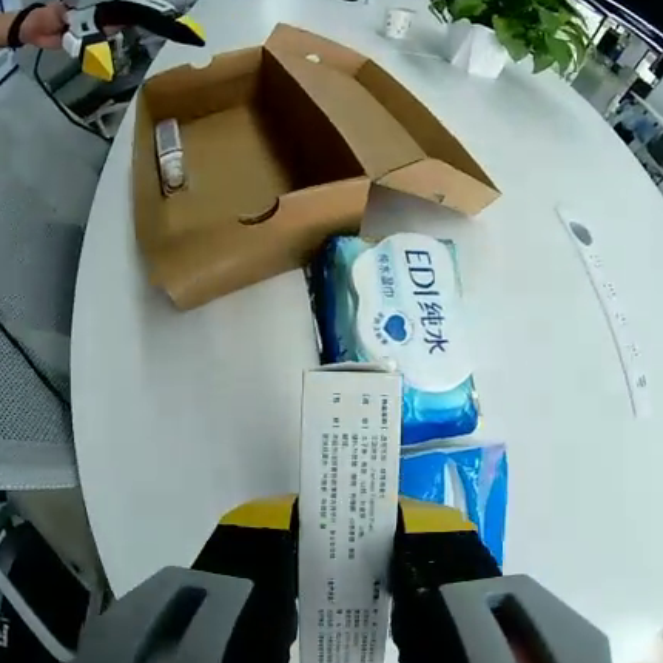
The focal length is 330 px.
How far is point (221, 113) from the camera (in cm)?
31.4
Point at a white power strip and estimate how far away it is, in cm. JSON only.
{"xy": [595, 256], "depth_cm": 32.7}
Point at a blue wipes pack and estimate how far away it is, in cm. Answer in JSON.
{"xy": [386, 296], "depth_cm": 19.1}
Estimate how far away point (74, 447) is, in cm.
19.2
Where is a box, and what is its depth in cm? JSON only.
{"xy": [293, 122], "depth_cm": 27.0}
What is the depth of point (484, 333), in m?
0.265
